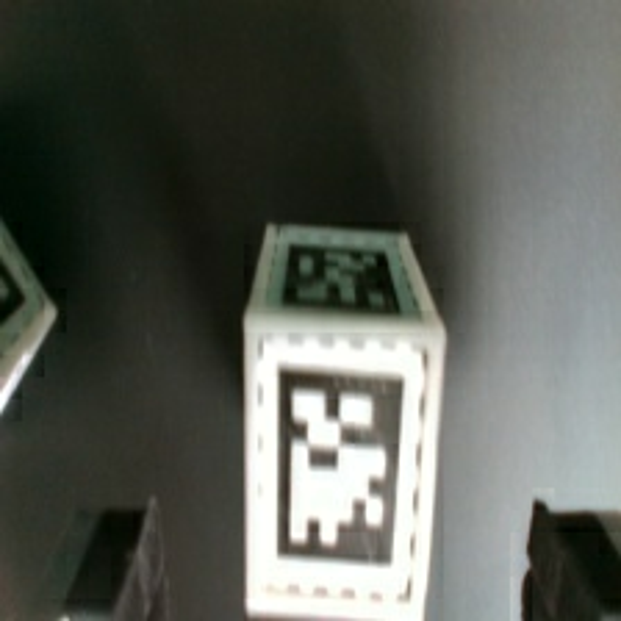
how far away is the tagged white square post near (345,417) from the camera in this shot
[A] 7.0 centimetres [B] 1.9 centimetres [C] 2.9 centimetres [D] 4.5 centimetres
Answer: A
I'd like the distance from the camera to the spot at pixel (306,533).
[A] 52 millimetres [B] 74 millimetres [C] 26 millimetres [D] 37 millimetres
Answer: B
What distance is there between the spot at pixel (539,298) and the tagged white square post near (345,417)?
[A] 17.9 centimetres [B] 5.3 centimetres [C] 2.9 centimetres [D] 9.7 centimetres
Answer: B
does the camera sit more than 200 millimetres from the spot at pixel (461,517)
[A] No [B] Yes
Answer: A
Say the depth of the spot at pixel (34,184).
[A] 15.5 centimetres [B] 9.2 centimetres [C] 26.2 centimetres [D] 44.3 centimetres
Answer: B
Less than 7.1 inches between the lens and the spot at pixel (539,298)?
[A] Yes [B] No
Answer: A
